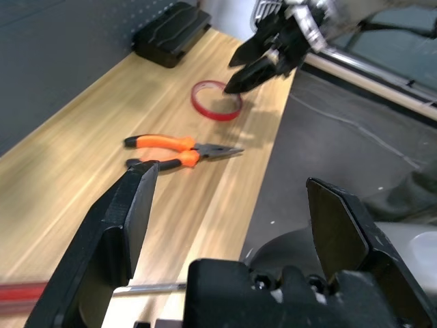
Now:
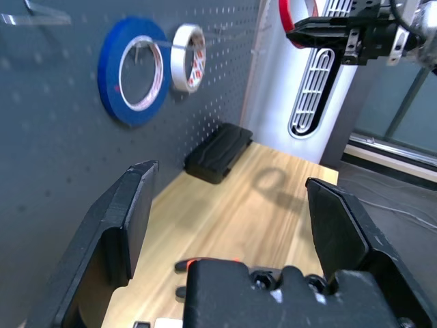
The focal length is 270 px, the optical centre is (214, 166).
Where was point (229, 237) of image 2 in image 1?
[181, 118]
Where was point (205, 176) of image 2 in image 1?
[157, 58]
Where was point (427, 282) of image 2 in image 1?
[355, 179]
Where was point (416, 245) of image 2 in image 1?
[353, 150]
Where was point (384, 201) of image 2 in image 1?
[334, 111]
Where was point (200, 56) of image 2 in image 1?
out of view
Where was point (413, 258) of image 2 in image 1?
[349, 161]
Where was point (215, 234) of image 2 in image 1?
[167, 115]
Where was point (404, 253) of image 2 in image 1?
[342, 157]
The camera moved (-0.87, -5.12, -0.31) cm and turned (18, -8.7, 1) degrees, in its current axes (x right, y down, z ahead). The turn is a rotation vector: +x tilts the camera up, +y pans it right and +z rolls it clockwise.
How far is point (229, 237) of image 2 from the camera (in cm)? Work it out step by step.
In image 1: (181, 118)
Lens distortion: small
Corrected for the turn = (181, 118) rotated by (-18, 8.7, -1) degrees = (222, 204)
Shift in y = 204 - 237 = -33 px
Pixels from centre = 204 - 166 = 38 px
Depth = (focal length · move down - pixels from centre · move ahead) / shift = (270 · (-5.12) - 38 · (-0.31)) / (-33) = (-1382.4 - (-11.78)) / (-33) = -1370.62 / (-33) = 41.5 cm
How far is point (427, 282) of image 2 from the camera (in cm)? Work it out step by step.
In image 1: (355, 179)
Lens distortion: too large to triangulate
Depth ≈ 115.6 cm
